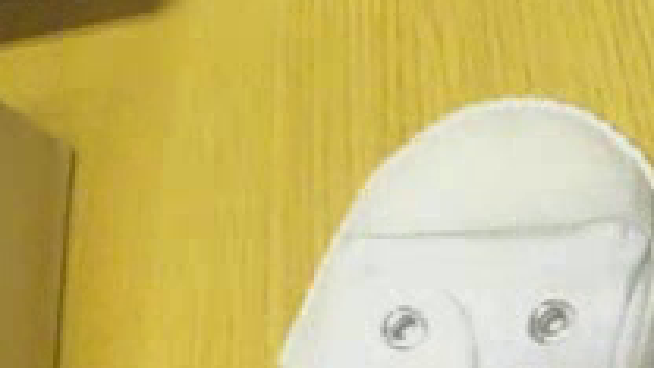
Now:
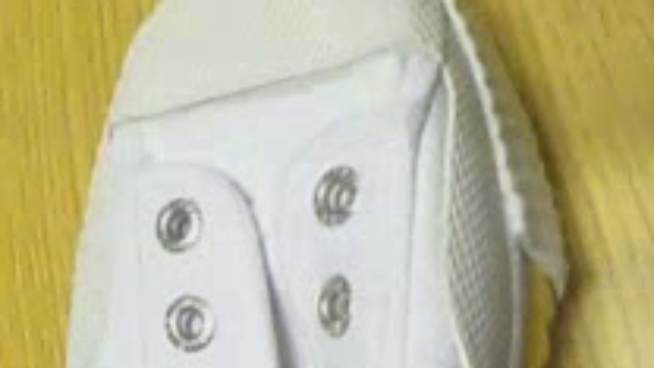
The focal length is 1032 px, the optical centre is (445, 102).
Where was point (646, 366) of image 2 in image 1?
out of view
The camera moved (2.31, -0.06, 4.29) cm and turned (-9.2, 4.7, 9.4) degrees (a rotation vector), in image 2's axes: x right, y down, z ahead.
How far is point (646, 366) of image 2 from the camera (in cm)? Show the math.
In image 1: out of view, so can't triangulate
Depth by eye ~ 17.7 cm
